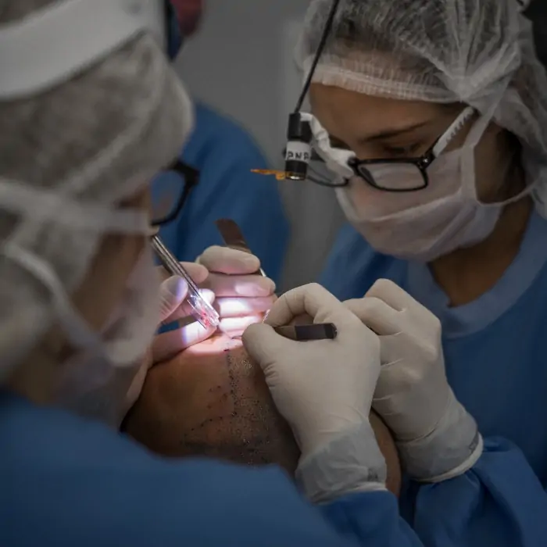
Query: how long the black-framed eyeglasses at x=386, y=166 in real life
A. 16.1 cm
B. 27.5 cm
Result: A. 16.1 cm
Query: Guess how far the white latex glove at x=323, y=391 is from the lens.
A. 21.2 cm
B. 38.3 cm
C. 69.1 cm
D. 124.7 cm
Result: C. 69.1 cm
Query: Of the black-framed eyeglasses at x=386, y=166 and the white surgical face mask at x=114, y=351, which has the smaller depth?
A. the white surgical face mask
B. the black-framed eyeglasses
Result: A. the white surgical face mask
